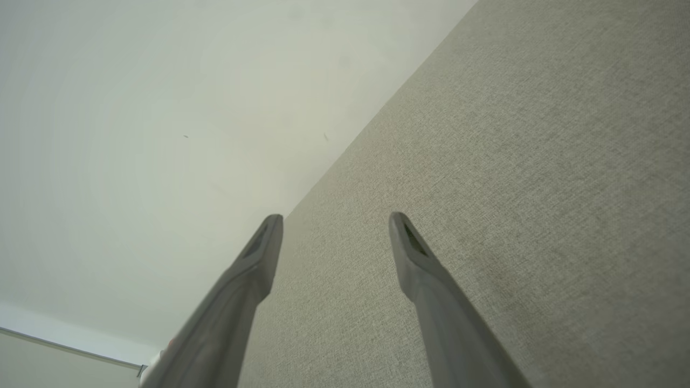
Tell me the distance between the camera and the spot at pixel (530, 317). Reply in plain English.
Relative to the camera, the spot at pixel (530, 317) sits at a depth of 0.129m.
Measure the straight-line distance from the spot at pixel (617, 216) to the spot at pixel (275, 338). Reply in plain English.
The actual distance between the spot at pixel (617, 216) and the spot at pixel (275, 338) is close to 0.303m.
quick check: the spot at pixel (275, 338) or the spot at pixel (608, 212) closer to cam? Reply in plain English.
Of the spot at pixel (275, 338) and the spot at pixel (608, 212), nearest the camera position is the spot at pixel (608, 212).
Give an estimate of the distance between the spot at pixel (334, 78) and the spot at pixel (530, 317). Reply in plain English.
Between the spot at pixel (334, 78) and the spot at pixel (530, 317), the distance is 0.548m.
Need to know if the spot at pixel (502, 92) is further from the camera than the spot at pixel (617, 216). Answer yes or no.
yes
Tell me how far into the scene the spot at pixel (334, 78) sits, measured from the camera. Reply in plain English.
The depth at the spot at pixel (334, 78) is 0.548m.
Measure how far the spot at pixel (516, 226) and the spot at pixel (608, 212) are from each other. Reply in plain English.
The spot at pixel (516, 226) and the spot at pixel (608, 212) sit about 0.041m from each other.
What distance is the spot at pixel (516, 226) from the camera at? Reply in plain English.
The spot at pixel (516, 226) is at a depth of 0.153m.
